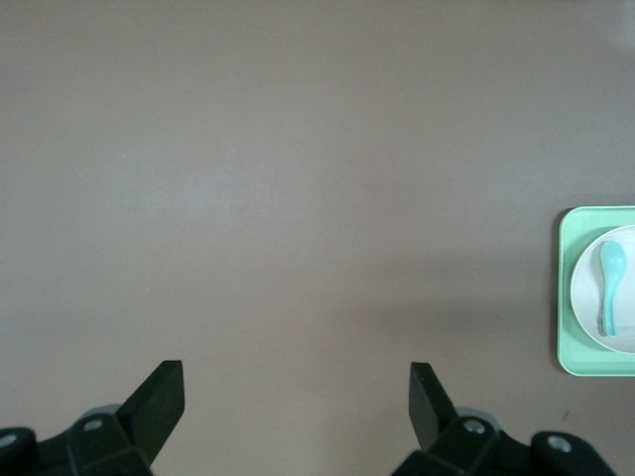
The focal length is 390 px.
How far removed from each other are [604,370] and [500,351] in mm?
165

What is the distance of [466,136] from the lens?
0.592 metres

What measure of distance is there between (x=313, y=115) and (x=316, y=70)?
69mm

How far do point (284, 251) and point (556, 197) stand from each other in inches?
16.97

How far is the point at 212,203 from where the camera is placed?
60.7 cm

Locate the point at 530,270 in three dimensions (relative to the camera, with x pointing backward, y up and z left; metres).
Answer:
(-0.598, -0.044, -0.328)

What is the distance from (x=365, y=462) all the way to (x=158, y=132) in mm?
624

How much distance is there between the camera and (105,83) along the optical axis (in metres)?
0.603

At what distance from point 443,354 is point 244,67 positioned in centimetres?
54.8

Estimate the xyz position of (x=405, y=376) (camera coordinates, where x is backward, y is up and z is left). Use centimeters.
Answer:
(-61.0, -21.3, -13.5)

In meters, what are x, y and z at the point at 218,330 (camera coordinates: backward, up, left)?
(-0.615, -0.142, 0.163)

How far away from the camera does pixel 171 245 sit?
61.2 centimetres

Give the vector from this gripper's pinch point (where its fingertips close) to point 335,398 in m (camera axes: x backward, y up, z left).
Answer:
(-0.450, -0.188, -0.035)

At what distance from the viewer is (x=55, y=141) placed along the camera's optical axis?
60.9cm

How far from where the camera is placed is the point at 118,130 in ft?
1.988

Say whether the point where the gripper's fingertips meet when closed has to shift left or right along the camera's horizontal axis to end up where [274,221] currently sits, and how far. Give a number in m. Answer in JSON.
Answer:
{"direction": "left", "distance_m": 0.062}

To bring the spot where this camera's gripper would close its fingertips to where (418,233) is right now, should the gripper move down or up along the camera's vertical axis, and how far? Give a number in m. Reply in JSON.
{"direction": "up", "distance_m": 0.076}

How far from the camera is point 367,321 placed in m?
0.608

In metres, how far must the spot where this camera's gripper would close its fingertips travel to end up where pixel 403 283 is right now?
0.461

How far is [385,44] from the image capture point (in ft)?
1.933

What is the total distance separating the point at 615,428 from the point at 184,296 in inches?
28.19

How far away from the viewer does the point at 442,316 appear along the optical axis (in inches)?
23.80
